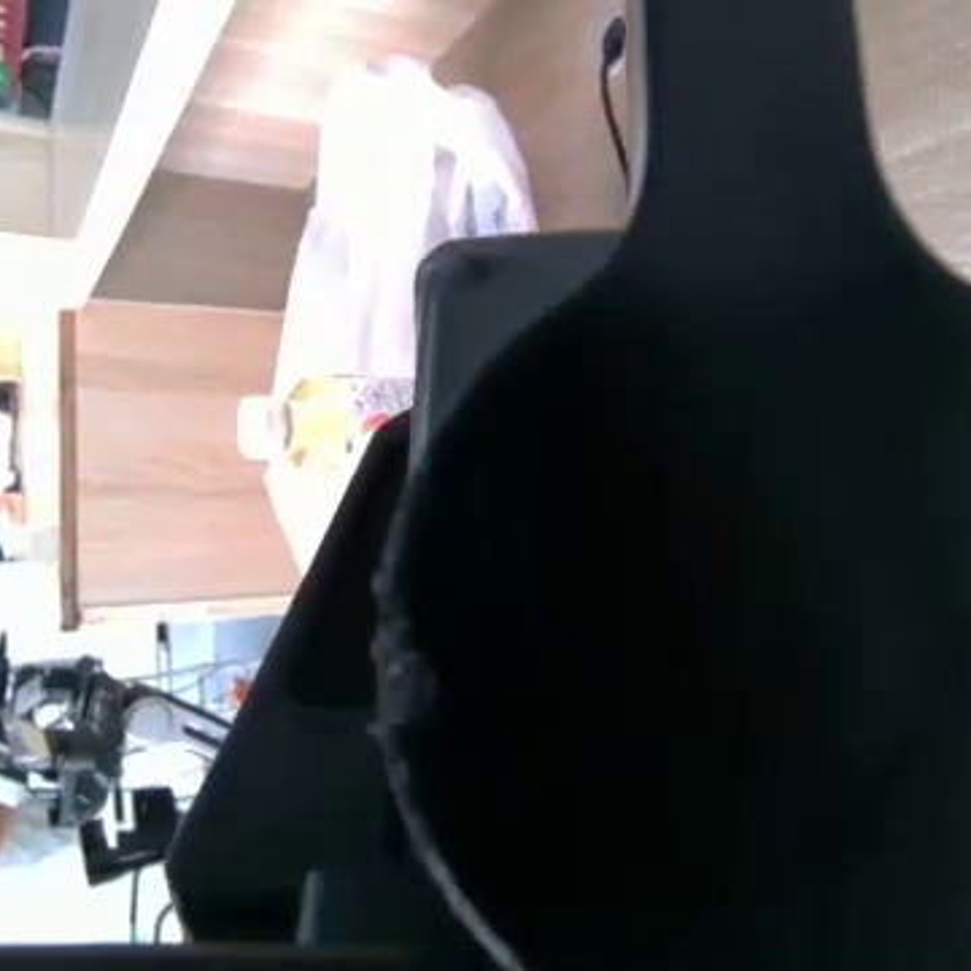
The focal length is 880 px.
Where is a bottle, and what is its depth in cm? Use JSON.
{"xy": [308, 430], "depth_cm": 57.0}
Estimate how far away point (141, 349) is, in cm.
94.6
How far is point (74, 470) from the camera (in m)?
0.92
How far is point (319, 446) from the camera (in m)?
0.57
